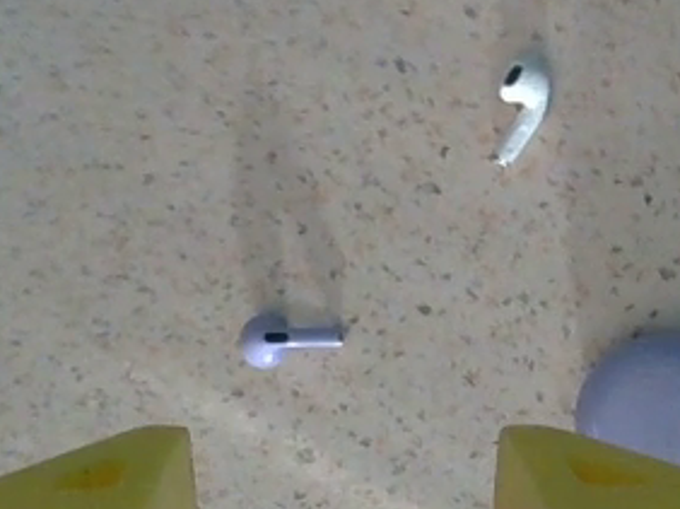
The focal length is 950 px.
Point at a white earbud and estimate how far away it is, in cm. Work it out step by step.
Position in the image: (529, 97)
Edges: (521, 152), (528, 56)
Apparent size = sqrt((528 - 521)^2 + (152 - 56)^2) = 96 px
Real size: about 2.8 cm
Depth = focal length * real size / apparent size = 950 * 2.8 / 96 = 27.7 cm
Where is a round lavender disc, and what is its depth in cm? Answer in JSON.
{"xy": [673, 406], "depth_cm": 24.4}
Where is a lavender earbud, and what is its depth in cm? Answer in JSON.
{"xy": [285, 338], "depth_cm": 29.1}
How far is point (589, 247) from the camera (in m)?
0.269
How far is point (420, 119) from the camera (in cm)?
28.8
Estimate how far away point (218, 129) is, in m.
0.313
